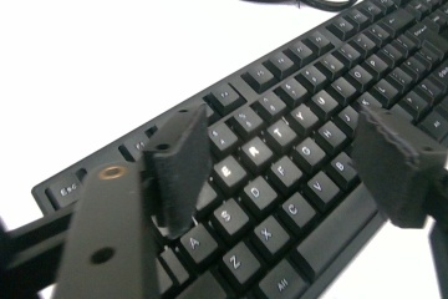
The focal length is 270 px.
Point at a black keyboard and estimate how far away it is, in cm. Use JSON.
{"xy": [416, 57], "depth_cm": 20.2}
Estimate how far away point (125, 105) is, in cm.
17.6
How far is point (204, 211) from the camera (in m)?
0.133
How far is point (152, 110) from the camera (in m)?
0.177
